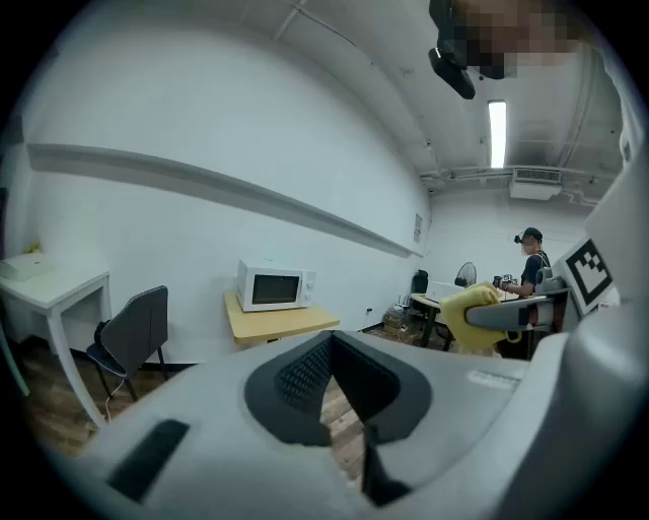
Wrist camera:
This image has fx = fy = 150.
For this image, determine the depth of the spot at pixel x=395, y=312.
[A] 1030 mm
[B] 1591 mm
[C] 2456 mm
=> C
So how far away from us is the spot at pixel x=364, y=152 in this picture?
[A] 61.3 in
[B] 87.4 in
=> A
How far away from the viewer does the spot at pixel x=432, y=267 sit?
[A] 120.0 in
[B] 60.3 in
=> A
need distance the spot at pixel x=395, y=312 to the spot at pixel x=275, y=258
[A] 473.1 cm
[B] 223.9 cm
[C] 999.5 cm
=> B
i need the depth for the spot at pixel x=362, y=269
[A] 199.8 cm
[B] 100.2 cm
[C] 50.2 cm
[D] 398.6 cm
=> A
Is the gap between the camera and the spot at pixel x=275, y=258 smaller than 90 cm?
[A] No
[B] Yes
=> A
